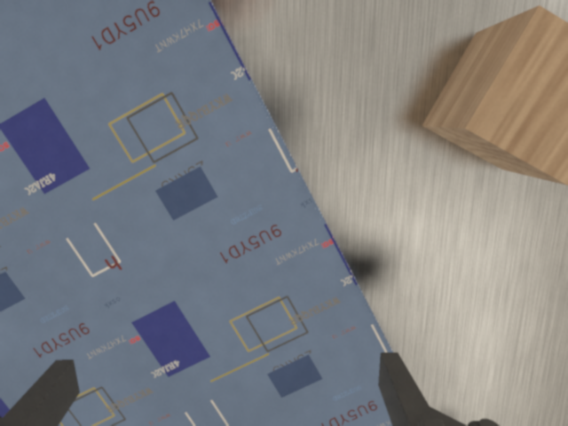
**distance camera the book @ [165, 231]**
I'd estimate 15.6 centimetres.

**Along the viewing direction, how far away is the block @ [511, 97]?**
Maybe 12.0 centimetres.

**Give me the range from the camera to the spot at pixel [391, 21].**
15.1 centimetres or so.

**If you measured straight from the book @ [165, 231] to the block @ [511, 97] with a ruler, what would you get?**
I get 12.6 centimetres.

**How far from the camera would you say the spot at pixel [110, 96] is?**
Its depth is about 14.5 centimetres.

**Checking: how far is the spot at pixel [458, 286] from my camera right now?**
I'd estimate 17.6 centimetres.

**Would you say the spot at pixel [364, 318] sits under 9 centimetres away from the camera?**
no

